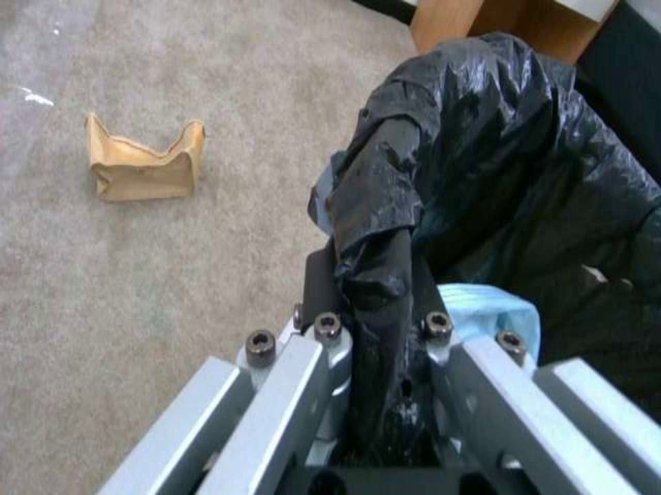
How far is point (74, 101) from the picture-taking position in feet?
1.86

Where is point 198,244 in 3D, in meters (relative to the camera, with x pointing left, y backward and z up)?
(0.205, -0.521, 0.003)

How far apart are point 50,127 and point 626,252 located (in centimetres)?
71.3

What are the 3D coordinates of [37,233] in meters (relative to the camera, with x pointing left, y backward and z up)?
(0.394, -0.447, 0.013)

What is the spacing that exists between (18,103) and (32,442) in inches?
16.33

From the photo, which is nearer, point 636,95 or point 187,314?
point 187,314

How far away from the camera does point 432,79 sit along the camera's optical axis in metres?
0.13

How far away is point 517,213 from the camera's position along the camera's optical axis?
0.19 metres

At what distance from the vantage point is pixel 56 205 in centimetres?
47.2

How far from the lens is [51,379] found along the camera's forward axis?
1.242 ft

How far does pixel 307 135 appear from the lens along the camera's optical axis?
2.395 ft

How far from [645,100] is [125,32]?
1.25 m

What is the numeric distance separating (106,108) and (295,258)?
0.39m

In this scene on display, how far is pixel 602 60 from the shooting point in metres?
0.96

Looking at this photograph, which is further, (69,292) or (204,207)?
(204,207)

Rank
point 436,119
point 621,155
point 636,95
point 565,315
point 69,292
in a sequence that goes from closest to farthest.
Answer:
point 436,119
point 621,155
point 565,315
point 69,292
point 636,95

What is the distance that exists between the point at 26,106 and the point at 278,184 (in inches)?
16.05

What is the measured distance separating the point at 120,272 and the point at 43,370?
0.12 m

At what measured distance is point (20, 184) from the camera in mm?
469

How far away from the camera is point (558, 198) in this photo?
187mm

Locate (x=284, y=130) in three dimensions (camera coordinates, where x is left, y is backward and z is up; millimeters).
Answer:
(98, -711, 185)

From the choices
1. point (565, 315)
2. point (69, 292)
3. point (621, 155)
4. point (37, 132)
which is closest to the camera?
point (621, 155)

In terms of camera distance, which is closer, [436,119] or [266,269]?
[436,119]
